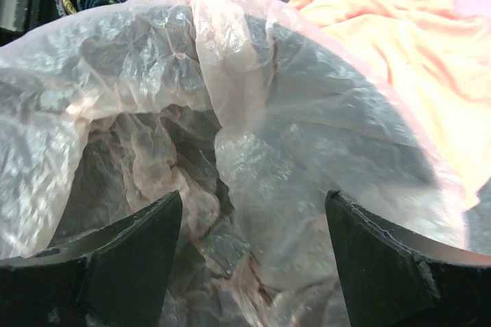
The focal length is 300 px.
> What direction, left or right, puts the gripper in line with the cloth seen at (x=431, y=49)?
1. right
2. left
1
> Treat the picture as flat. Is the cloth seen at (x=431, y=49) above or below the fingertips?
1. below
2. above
2
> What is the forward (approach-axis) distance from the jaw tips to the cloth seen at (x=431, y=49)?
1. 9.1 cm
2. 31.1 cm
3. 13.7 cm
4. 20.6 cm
2
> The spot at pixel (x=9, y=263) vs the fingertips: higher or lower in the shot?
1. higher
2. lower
2
